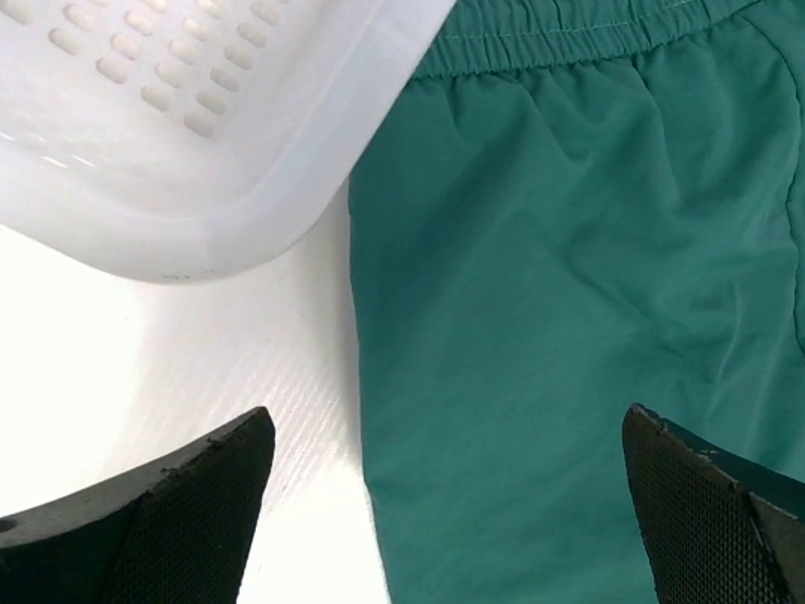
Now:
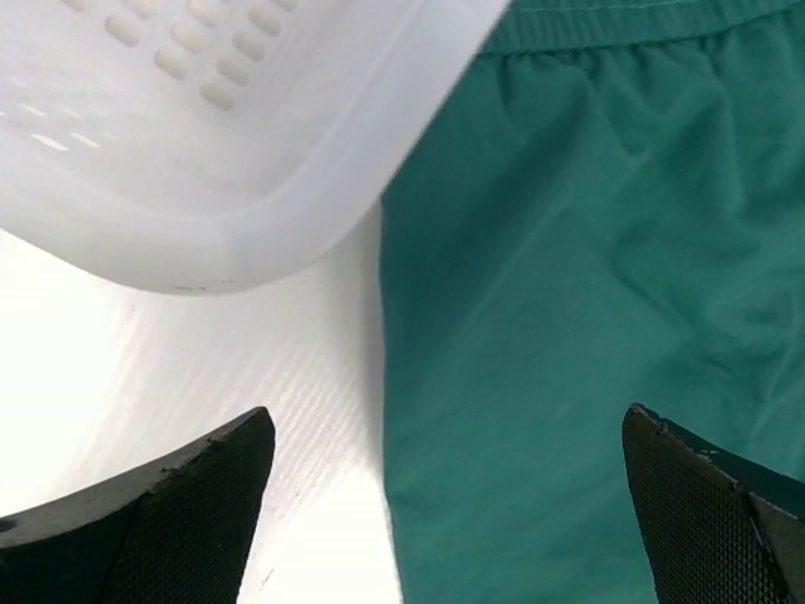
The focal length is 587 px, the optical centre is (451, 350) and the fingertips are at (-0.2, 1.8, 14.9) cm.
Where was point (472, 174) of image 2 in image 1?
[429, 182]
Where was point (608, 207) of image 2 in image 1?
[558, 208]
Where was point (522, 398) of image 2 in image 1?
[490, 387]
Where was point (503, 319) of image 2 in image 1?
[467, 313]
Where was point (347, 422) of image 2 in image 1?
[328, 418]
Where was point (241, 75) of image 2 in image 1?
[219, 105]
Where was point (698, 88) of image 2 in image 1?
[630, 101]
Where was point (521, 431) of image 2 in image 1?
[490, 419]
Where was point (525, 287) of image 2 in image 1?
[486, 284]
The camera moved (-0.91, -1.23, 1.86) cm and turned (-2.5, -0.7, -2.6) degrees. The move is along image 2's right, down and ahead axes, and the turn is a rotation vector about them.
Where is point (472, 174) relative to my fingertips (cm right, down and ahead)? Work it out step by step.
Same point in image 1: (429, 182)
Lens distortion: small
Corrected for the turn = (429, 182) rotated by (2.5, 0.7, 2.6) degrees = (444, 153)
Parallax in x = 444 - 472 = -28 px
Pixels from centre = 444 - 451 = -7 px
Depth = (focal length * move right - pixels from centre * move ahead) / parallax = (587 * (-0.91) - (-7) * 1.86) / (-28) = (-534.17 - (-13.02)) / (-28) = -521.15 / (-28) = 18.6 cm
Right of the camera = (x - centre x) * depth / focal length = (472 - 451) * 18.6 / 587 = 0.7 cm
Down from the camera = (y - centre y) * depth / focal length = (174 - 350) * 18.6 / 587 = -5.6 cm
From the fingertips = (right, down, depth) - fingertips = (0.7, -5.6, 18.6) - (-0.2, 1.8, 14.9) = (0.9, -7.4, 3.7) cm
Between the fingers? no
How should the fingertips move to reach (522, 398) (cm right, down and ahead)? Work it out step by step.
Same point in image 1: (490, 387)
Lens distortion: small
Corrected for the turn = (490, 387) rotated by (2.5, 0.7, 2.6) degrees = (496, 363)
Parallax in y = 363 - 398 = -35 px
Pixels from centre = 363 - 350 = 13 px
Depth = (focal length * move down - pixels from centre * move ahead) / parallax = (587 * (-1.23) - 13 * 1.86) / (-35) = (-722.01 - 24.18) / (-35) = -746.19 / (-35) = 21.3 cm
Right of the camera = (x - centre x) * depth / focal length = (522 - 451) * 21.3 / 587 = 2.6 cm
Down from the camera = (y - centre y) * depth / focal length = (398 - 350) * 21.3 / 587 = 1.7 cm
From the fingertips = (right, down, depth) - fingertips = (2.6, 1.7, 21.3) - (-0.2, 1.8, 14.9) = (2.8, -0.1, 6.4) cm
Between the fingers? no
